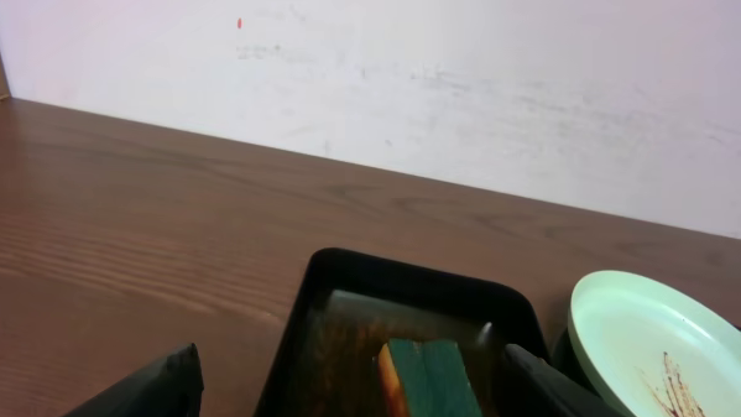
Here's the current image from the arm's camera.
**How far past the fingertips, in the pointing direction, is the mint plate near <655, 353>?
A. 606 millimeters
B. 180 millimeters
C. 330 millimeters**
B

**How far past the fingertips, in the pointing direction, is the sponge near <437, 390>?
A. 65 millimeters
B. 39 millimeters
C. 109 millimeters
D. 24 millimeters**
C

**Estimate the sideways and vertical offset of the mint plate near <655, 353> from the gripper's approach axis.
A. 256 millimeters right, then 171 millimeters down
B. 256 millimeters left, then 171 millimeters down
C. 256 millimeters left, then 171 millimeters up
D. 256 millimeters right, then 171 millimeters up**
A

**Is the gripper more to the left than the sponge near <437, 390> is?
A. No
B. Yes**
B

